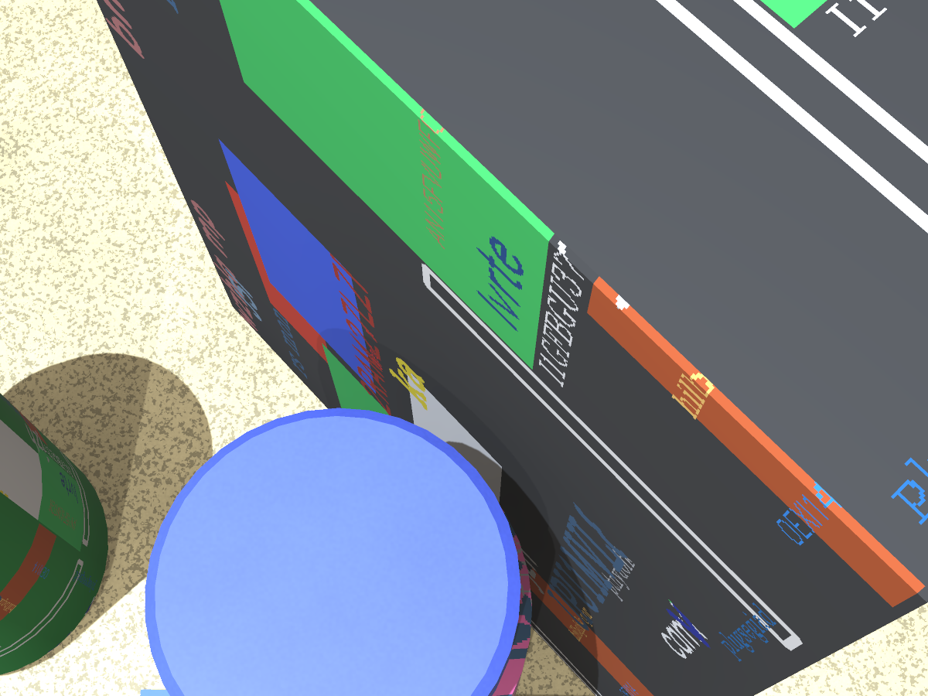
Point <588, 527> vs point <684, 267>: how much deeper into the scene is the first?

77 mm

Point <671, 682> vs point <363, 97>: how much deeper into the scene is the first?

92 mm

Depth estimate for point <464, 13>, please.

152 mm

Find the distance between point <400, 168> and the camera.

166 mm

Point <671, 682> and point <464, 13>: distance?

147 mm

